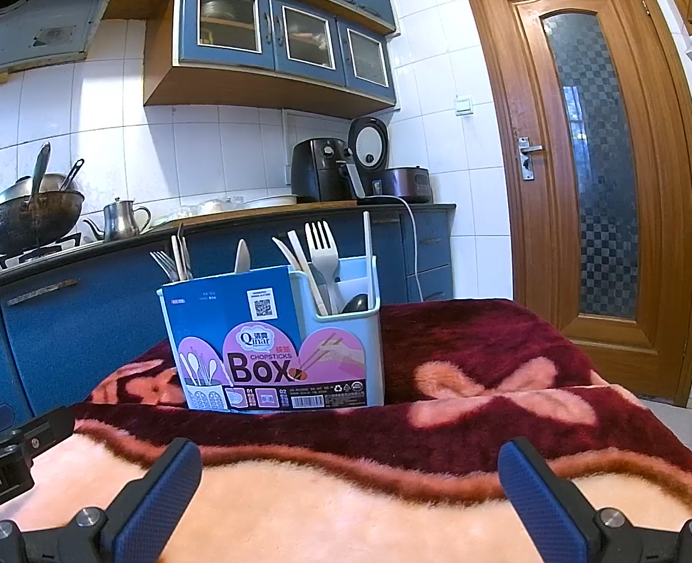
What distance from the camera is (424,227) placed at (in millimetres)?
1428

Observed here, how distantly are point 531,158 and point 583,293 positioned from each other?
1.876 ft

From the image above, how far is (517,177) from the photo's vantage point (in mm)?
1318

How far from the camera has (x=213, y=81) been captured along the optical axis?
41.02 inches

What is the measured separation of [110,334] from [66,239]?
0.367 m

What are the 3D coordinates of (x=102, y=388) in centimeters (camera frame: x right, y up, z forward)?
(-31.7, -12.6, 37.7)

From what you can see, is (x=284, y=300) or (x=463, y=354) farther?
(x=463, y=354)

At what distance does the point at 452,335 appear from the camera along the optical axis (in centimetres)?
40.9

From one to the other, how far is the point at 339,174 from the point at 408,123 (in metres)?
0.584

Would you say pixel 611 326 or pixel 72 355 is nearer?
pixel 72 355

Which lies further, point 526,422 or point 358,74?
point 358,74

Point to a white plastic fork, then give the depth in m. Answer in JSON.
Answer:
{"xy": [321, 249], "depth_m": 0.326}

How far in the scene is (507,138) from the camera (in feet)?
4.286

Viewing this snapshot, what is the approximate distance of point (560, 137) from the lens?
116.1cm

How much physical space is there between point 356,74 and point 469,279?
1051 millimetres

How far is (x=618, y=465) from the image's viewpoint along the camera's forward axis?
0.473ft

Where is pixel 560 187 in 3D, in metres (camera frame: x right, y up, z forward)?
(0.827, 0.396, 1.207)

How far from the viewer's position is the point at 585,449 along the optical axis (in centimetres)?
16.7
